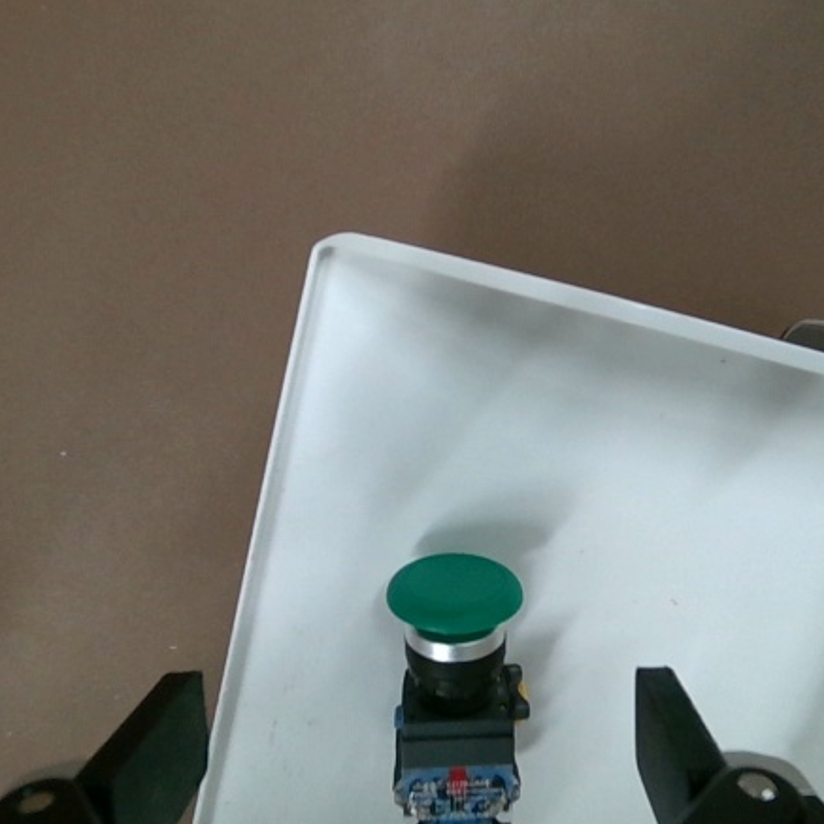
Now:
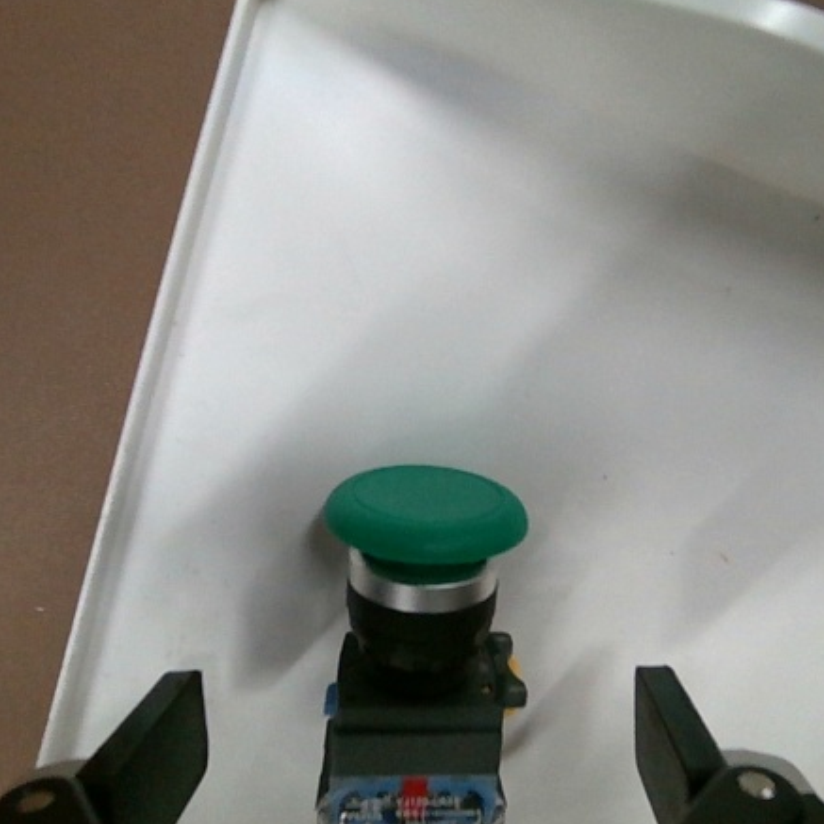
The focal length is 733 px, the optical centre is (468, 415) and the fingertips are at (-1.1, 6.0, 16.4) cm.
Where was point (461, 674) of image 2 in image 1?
[484, 697]
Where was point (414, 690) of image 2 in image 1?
[454, 710]
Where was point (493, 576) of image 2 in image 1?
[501, 633]
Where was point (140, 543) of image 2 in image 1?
[263, 615]
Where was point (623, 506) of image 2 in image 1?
[597, 570]
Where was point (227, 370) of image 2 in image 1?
[314, 495]
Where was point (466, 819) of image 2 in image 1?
[494, 794]
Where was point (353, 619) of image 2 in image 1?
[409, 663]
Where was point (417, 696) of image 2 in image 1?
[456, 714]
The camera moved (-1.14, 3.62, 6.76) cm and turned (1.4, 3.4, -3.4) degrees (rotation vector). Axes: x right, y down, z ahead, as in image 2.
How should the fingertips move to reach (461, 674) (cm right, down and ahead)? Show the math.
In image 1: (484, 697)
Lens distortion: small
Without the rotation = (484, 697) rotated by (-1.4, -3.4, 3.4) degrees = (423, 717)
Shift in y = 717 − 674 = 43 px
Pixels from centre = 717 − 415 = 302 px
Depth = (focal length × move down − pixels from centre × move ahead) / shift = (733 × 3.62 − 302 × 6.76) / 43 = (2653.46 − 2041.52) / 43 = 611.94 / 43 = 14.2 cm
Right of the camera = (x − centre x) × depth / focal length = (461 − 468) × 14.2 / 733 = -0.1 cm
Down from the camera = (y − centre y) × depth / focal length = (674 − 415) × 14.2 / 733 = 5.0 cm
From the fingertips = (right, down, depth) − fingertips = (-0.1, 5.0, 14.2) − (-1.1, 6.0, 16.4) = (1.0, -1.0, -2.2) cm
If I closed now, would that point be between the fingertips? maybe
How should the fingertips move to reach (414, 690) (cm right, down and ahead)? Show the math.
In image 1: (454, 710)
Lens distortion: small
Without the rotation = (454, 710) rotated by (-1.4, -3.4, 3.4) degrees = (392, 729)
Shift in y = 729 − 690 = 39 px
Pixels from centre = 729 − 415 = 314 px
Depth = (focal length × move down − pixels from centre × move ahead) / shift = (733 × 3.62 − 314 × 6.76) / 39 = (2653.46 − 2122.64) / 39 = 530.82 / 39 = 13.6 cm
Right of the camera = (x − centre x) × depth / focal length = (414 − 468) × 13.6 / 733 = -1.0 cm
Down from the camera = (y − centre y) × depth / focal length = (690 − 415) × 13.6 / 733 = 5.1 cm
From the fingertips = (right, down, depth) − fingertips = (-1.0, 5.1, 13.6) − (-1.1, 6.0, 16.4) = (0.1, -0.9, -2.8) cm
If I closed now, would that point be between the fingertips? maybe
